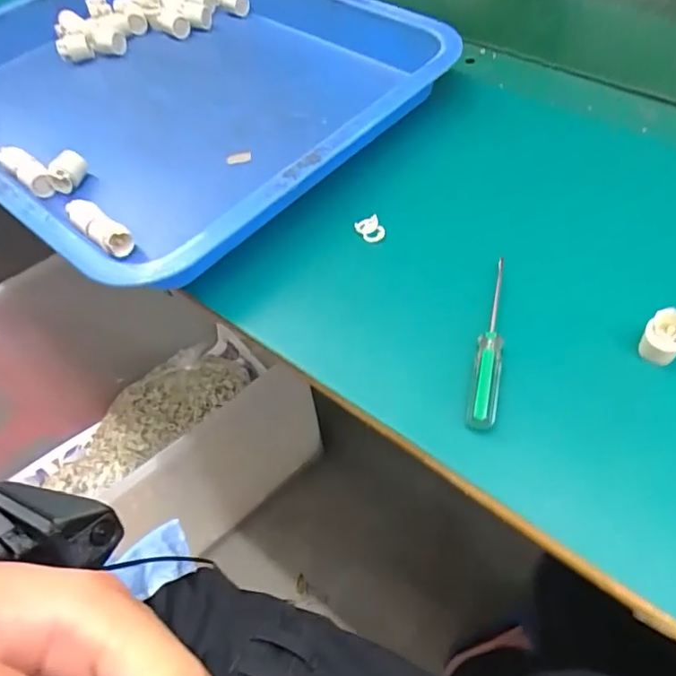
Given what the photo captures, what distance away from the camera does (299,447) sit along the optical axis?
36.80 inches

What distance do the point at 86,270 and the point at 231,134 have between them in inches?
8.51

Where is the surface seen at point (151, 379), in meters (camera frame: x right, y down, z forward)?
(-0.392, 0.094, 1.159)

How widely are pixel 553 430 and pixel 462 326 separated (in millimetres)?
169

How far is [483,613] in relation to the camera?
2.683 ft

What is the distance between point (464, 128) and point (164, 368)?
2.837ft

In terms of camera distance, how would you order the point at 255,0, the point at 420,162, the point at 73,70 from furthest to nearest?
the point at 255,0 → the point at 73,70 → the point at 420,162

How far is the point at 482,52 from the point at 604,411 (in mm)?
392

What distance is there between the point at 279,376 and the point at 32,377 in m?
0.574

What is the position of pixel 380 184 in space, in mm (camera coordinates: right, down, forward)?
(39, -132, 468)

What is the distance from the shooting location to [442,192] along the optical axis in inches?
19.94

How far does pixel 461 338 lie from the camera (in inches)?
25.32

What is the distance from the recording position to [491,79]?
465mm

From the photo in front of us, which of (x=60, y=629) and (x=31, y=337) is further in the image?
(x=31, y=337)

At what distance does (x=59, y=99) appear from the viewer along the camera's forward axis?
0.569 metres

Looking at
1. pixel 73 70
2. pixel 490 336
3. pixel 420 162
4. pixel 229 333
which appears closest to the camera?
pixel 490 336

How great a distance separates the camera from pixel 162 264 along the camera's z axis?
33.2 centimetres

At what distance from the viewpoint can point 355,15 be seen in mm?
522

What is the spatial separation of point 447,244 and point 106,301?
733mm

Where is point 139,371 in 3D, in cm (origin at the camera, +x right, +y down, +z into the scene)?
(-41.2, 7.6, 115.0)

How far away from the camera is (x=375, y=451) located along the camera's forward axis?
40.13 inches

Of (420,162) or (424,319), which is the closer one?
(420,162)

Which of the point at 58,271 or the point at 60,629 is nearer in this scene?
the point at 60,629
